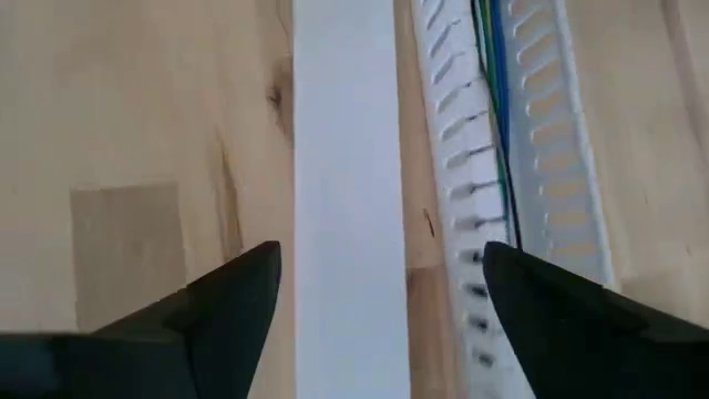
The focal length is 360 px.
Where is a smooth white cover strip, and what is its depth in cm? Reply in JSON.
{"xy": [350, 277], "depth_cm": 16.7}
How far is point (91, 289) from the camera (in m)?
0.150
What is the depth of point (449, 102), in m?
0.187
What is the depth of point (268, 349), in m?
0.159
